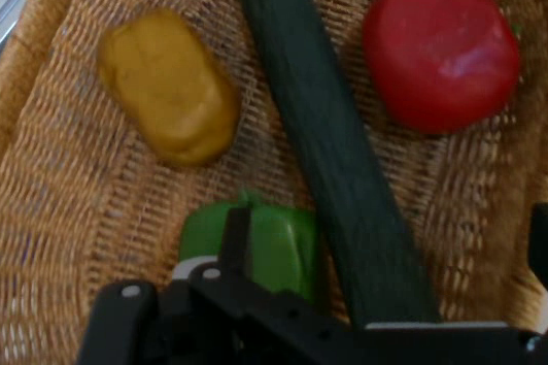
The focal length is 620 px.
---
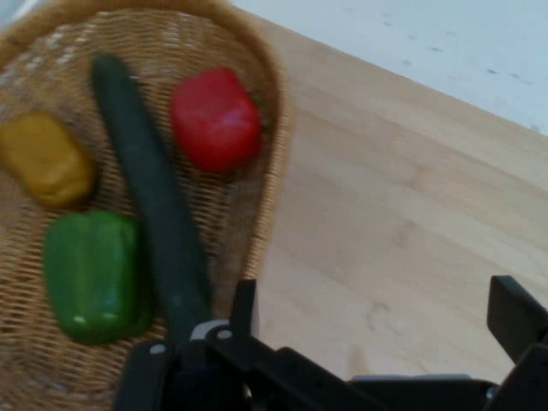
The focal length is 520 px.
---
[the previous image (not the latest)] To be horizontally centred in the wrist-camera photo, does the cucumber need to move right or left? left
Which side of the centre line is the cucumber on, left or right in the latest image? left
